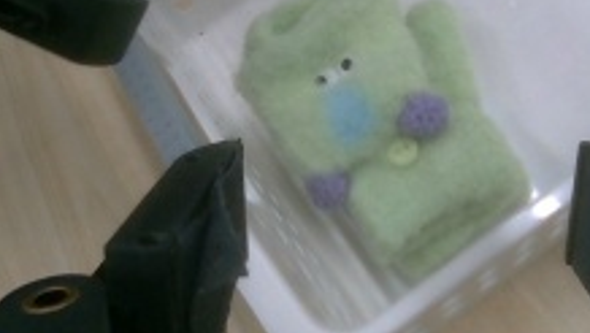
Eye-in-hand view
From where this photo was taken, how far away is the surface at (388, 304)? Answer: Roughly 0.222 m.
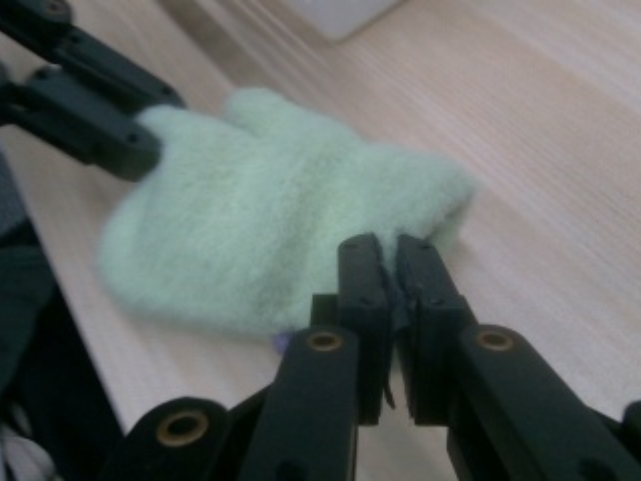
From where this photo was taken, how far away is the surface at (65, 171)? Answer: Roughly 0.184 m.
